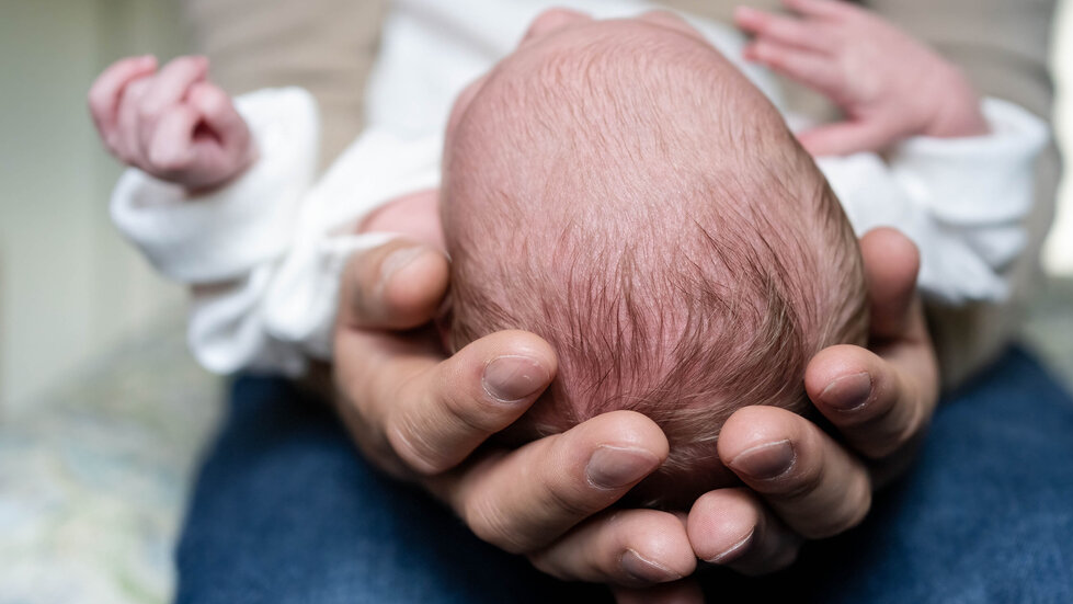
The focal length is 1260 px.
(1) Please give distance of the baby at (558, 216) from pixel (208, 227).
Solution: 126 millimetres
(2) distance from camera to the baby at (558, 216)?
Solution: 296 millimetres
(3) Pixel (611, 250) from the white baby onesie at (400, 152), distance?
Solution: 114 millimetres
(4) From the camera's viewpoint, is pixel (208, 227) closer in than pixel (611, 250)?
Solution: no
